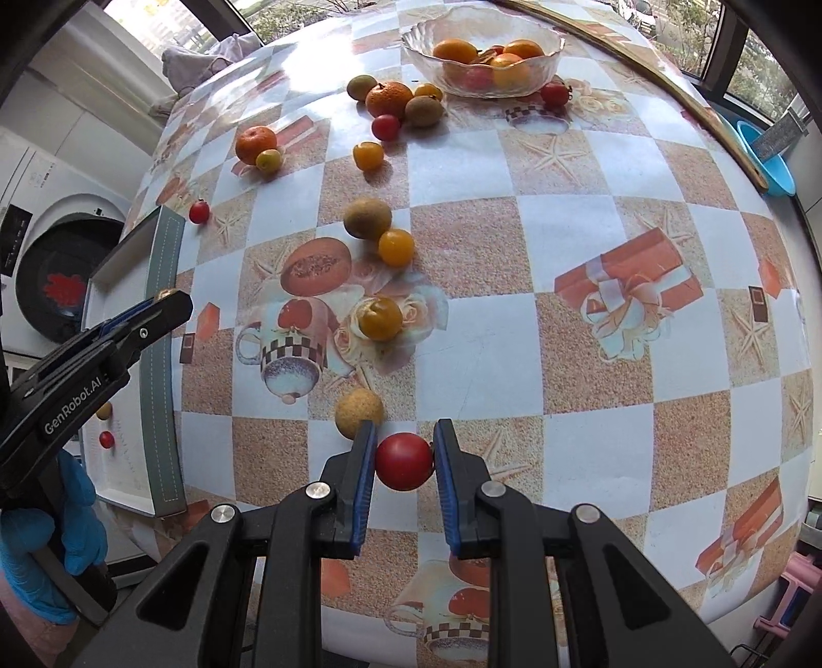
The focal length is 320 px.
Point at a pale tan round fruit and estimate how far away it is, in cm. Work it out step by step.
Location: (360, 404)
Edge pixels: (336, 423), (380, 399)
Size in the image = sqrt((380 - 336)**2 + (423 - 399)**2) = 50 px
True size ~ 2.5 cm
Distance from the camera = focal length * true size / size in the image = 320 * 2.5 / 50 = 16.0 cm
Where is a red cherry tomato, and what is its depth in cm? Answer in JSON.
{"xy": [404, 462], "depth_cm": 11.1}
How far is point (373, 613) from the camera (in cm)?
14.2
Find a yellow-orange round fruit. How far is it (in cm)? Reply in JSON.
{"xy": [389, 98], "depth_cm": 17.4}
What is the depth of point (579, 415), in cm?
14.0
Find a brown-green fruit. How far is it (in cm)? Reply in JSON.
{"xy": [366, 217], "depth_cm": 16.3}
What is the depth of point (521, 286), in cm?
15.7
